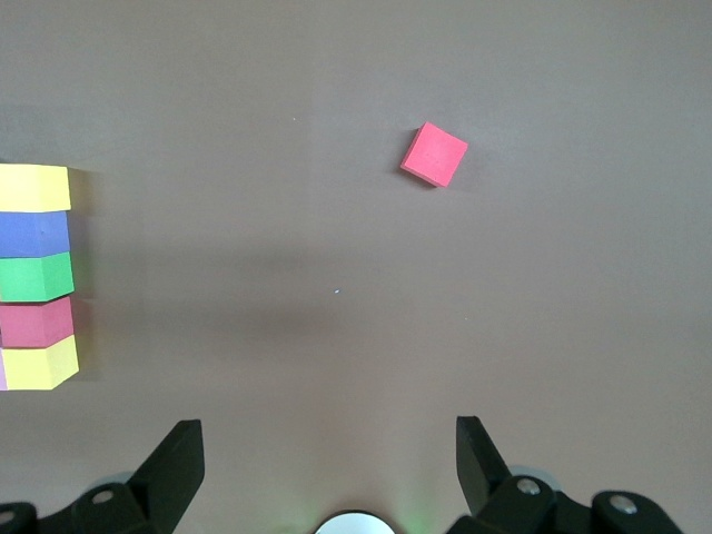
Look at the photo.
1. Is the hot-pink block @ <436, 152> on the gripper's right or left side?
right
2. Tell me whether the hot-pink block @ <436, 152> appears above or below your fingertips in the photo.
above
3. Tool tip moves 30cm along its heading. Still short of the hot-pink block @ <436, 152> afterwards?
yes
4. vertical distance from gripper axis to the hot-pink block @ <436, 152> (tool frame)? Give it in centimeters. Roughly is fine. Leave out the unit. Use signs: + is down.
-16
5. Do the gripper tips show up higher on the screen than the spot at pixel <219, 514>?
yes
